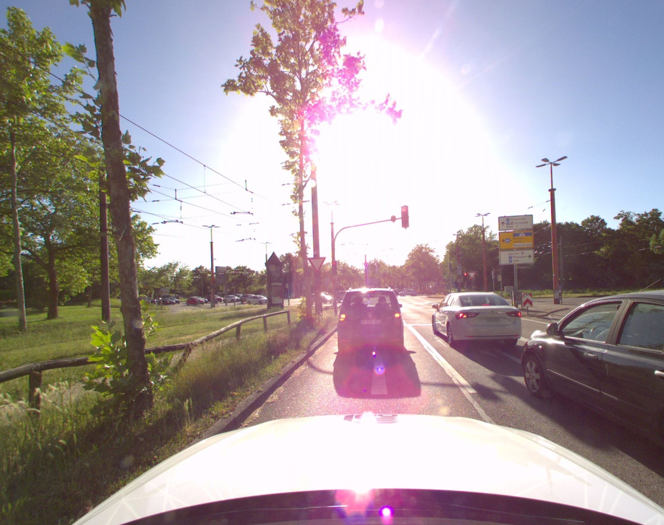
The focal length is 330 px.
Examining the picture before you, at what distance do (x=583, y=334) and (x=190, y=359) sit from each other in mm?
5364

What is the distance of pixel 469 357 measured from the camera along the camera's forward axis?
704 centimetres

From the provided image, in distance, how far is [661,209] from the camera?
5539 centimetres

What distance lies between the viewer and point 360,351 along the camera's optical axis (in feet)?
26.9

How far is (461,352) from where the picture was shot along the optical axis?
7.58 meters

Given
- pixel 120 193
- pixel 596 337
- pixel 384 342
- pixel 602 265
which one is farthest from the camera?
pixel 602 265

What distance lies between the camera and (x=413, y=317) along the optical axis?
18115 millimetres

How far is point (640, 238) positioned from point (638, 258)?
7.12 metres

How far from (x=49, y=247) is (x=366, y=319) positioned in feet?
106

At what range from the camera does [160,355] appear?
13.4 feet

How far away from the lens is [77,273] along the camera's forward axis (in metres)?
34.8

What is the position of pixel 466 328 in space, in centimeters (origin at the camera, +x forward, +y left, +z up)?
(777, -336, -160)

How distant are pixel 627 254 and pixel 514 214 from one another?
5544 cm

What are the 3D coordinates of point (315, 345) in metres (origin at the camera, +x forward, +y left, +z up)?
(8.66, 0.41, -2.18)

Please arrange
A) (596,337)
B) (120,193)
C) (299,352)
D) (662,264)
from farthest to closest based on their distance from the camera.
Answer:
(662,264) > (299,352) > (120,193) > (596,337)

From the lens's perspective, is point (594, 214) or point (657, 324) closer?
point (657, 324)

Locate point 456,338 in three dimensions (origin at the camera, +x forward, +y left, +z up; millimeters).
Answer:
(8139, -3265, -1956)

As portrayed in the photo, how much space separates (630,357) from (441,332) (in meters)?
7.19

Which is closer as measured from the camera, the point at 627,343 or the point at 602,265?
the point at 627,343

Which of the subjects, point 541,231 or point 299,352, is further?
point 541,231

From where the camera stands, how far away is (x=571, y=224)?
59.7 m

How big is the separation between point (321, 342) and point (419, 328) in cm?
483

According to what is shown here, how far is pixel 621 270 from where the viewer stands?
184ft
